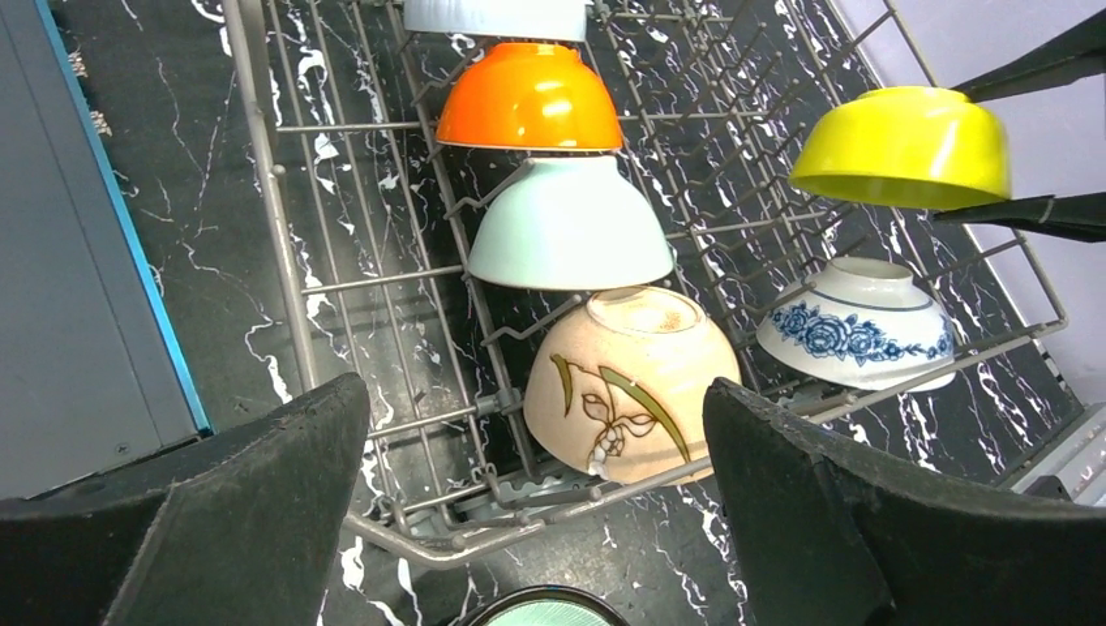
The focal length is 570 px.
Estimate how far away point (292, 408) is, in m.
0.115
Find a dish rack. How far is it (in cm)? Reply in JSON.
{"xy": [374, 196], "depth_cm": 38.9}
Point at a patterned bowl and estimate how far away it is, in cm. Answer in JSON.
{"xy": [862, 333], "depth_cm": 32.2}
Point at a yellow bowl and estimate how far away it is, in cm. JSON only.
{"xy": [904, 149], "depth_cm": 27.8}
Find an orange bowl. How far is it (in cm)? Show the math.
Pixel: (527, 103)
Edge pixels: (450, 94), (609, 98)
Size in pixels = sqrt((609 - 450)^2 + (98 - 94)^2) = 159 px
Physical size: about 9.4 cm
Depth = focal length * physical size / size in pixels = 570 * 9.4 / 159 = 33.7 cm
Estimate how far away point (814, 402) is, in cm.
36.3
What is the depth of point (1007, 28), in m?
0.636
